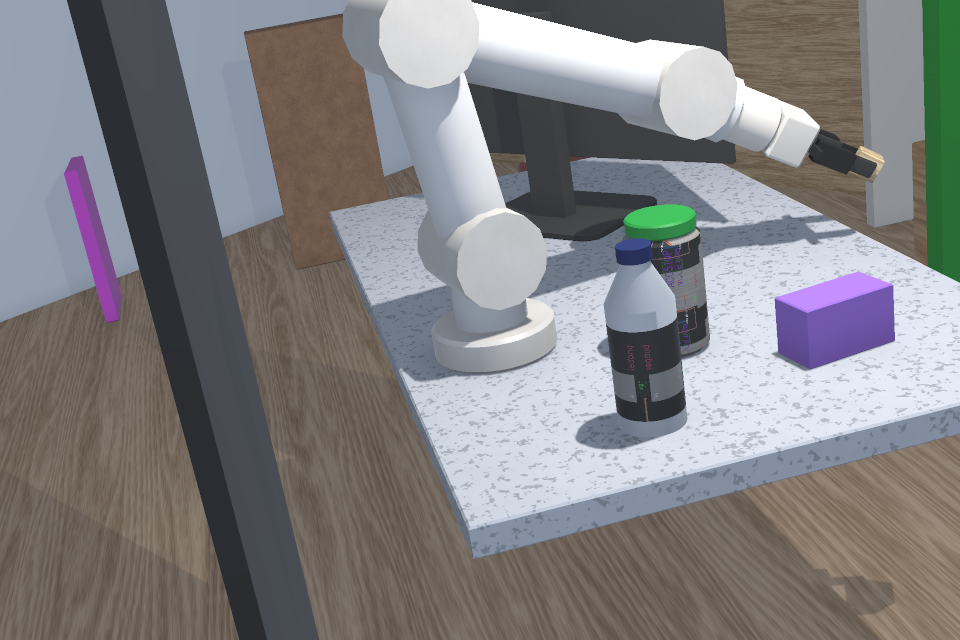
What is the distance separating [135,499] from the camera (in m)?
2.79

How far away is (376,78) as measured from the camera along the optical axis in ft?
17.02

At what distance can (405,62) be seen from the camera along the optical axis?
1.08m

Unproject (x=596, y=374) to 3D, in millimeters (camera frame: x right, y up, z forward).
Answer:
(113, -53, 1170)

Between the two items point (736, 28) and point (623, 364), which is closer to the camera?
point (623, 364)

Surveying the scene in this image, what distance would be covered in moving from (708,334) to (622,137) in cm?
44.5

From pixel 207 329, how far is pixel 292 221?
3172 millimetres

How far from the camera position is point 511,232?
1175 millimetres

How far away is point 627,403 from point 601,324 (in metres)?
0.26

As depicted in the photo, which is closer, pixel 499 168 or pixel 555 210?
pixel 555 210

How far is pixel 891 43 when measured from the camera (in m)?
3.53

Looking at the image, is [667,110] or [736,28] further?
[736,28]

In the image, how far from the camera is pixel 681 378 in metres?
1.03

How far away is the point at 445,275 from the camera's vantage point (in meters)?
1.20

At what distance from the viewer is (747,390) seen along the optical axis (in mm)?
1089

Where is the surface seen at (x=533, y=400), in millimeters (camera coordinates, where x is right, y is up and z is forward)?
(50, -76, 1137)

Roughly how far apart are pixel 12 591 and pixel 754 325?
185.3 centimetres
